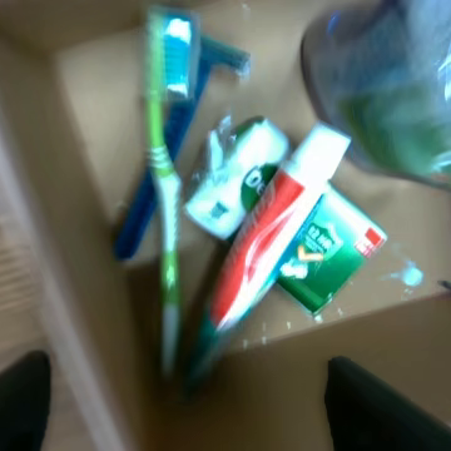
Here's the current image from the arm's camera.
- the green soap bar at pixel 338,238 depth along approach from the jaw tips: 102 millimeters
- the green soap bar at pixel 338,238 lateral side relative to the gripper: Right
